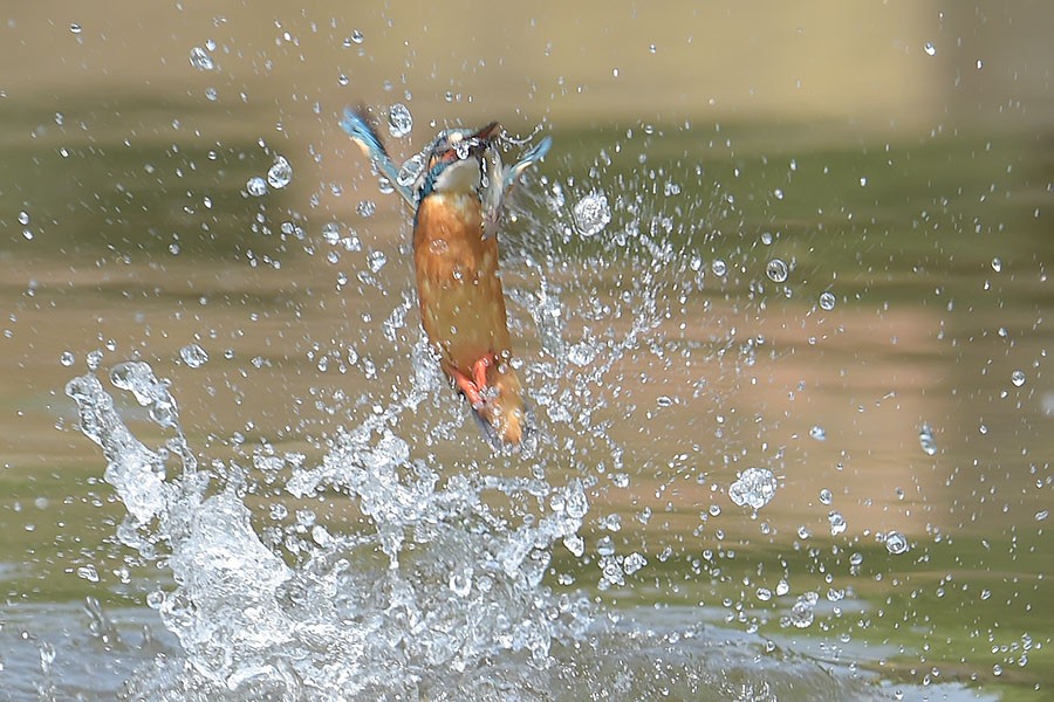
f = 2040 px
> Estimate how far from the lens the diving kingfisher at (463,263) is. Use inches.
33.0 inches
